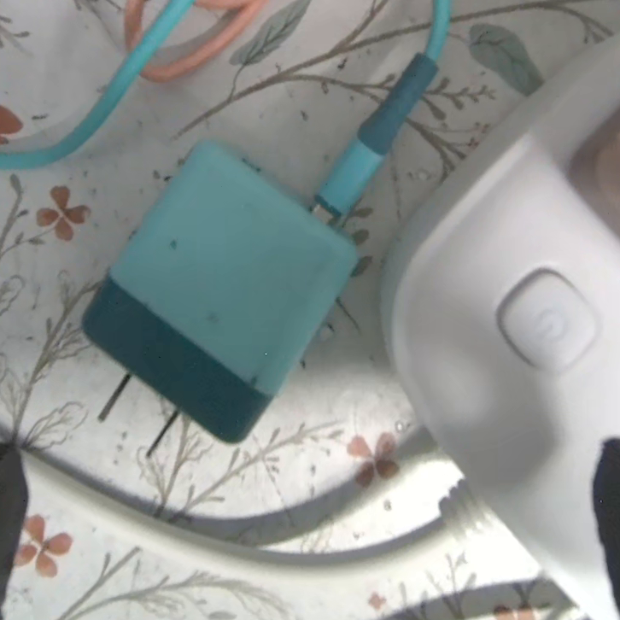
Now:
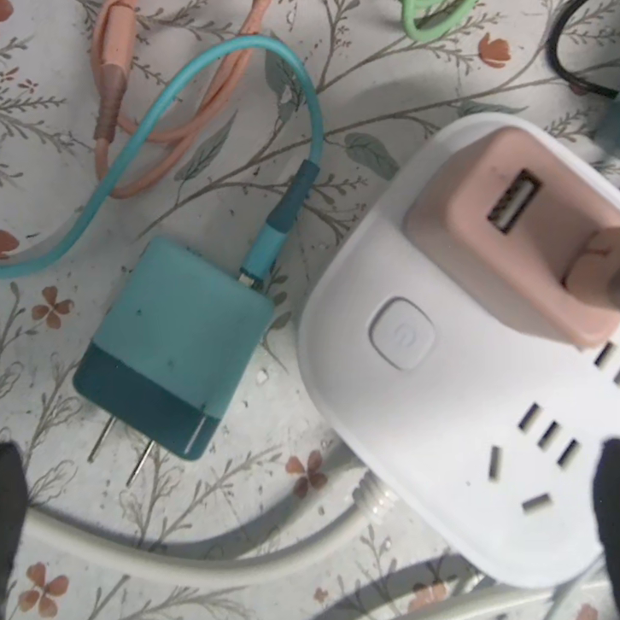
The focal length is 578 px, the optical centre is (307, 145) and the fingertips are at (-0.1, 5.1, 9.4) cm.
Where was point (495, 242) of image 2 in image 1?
out of view
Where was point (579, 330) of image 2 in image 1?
out of view
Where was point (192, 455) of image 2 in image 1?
[234, 438]
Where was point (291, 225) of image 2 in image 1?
[390, 145]
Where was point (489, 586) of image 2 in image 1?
out of view
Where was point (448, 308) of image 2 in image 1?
out of view
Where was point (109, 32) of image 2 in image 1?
out of view
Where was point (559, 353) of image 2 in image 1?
out of view
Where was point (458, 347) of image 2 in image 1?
out of view
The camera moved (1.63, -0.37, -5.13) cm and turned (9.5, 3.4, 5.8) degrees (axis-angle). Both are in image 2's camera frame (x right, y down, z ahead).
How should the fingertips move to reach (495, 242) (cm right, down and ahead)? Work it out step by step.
In image 1: out of view, so can't triangulate
Estimated depth ≈ 11.3 cm
Right of the camera = (x - centre x) × depth / focal length = (495 - 307) × 11.3 / 578 = 3.7 cm
Down from the camera = (y - centre y) × depth / focal length = (242 - 145) × 11.3 / 578 = 1.9 cm
Offset = (right, down, depth) - fingertips = (3.7, 1.9, 11.3) - (-0.1, 5.1, 9.4) = (3.8, -3.2, 1.9) cm
Between the fingers? no
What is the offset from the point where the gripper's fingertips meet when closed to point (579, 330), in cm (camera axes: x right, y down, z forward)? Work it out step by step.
In image 1: out of view, so can't triangulate
Estimated depth ≈ 10.9 cm
Right of the camera ≈ 5.1 cm
Down from the camera ≈ 3.3 cm
Offset = (right, down, depth) - fingertips = (5.1, 3.3, 10.9) - (-0.1, 5.1, 9.4) = (5.2, -1.8, 1.5) cm
Between the fingers? no
